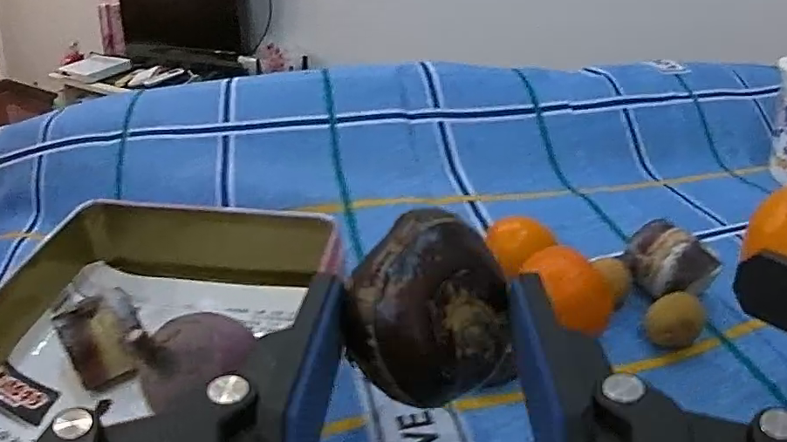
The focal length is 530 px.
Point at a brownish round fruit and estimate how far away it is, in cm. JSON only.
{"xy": [429, 302], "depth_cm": 10.8}
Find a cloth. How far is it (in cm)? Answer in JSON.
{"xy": [647, 141], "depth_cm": 40.4}
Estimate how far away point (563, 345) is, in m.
0.09
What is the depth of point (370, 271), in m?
0.11
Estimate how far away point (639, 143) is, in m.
0.40
